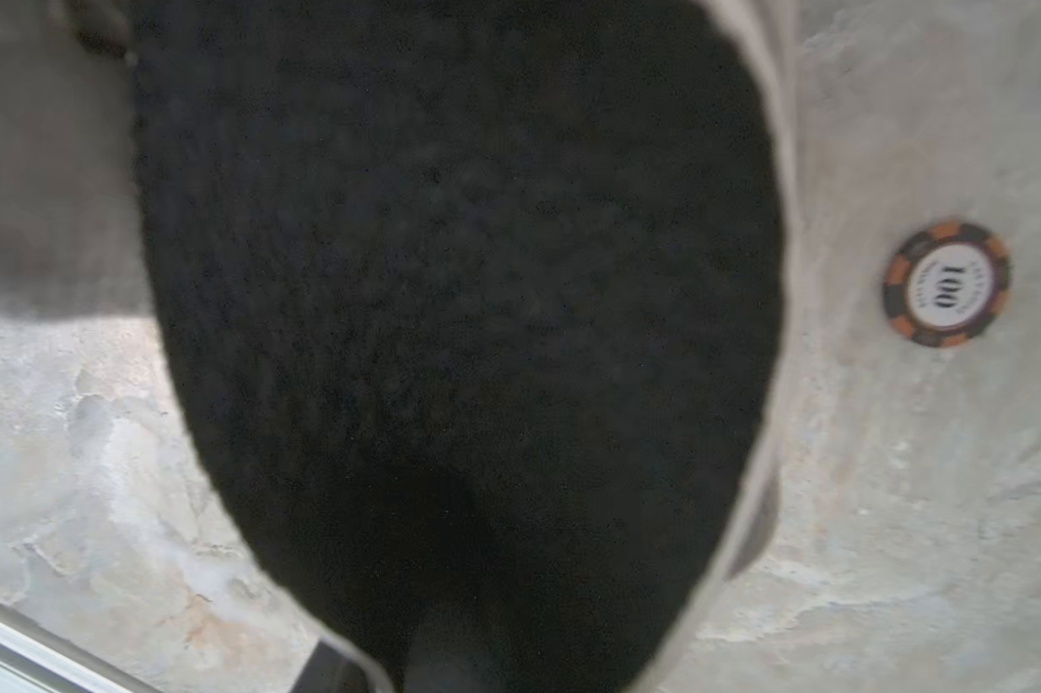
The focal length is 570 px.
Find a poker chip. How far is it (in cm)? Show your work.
Pixel: (948, 276)
Opposite edges: (891, 261), (1004, 306)
Size in the image = sqrt((1004 - 891)**2 + (306 - 261)**2) = 122 px
True size ~ 4.3 cm
Distance = focal length * true size / size in the image = 570 * 4.3 / 122 = 20.1 cm
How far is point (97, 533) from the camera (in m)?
0.226
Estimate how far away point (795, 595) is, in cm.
22.0
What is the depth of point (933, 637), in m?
0.222
